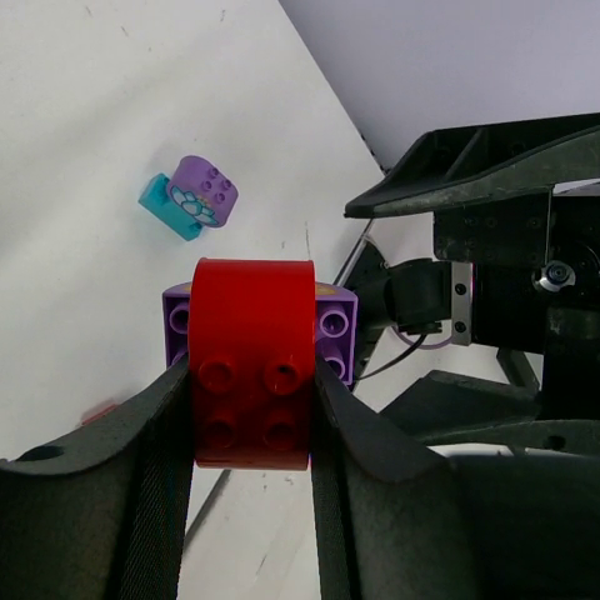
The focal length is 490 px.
Q: Is the width of the red lego at (254,306) above 1cm? Return a boolean.
A: true
Q: Width of the purple lego at (198,188) please. Measure in cm.
A: It measures about 6.1cm.
Q: dist the red lego at (254,306) to the purple lego at (198,188)? Measure in cm.
A: My estimate is 31.9cm.
Q: Longest side of the red lego at (254,306) — how long? Measure in cm.
A: 5.4cm, roughly.
Q: For this image, determine the depth of the purple lego at (198,188). Measure in cm.
A: About 42.0cm from the camera.
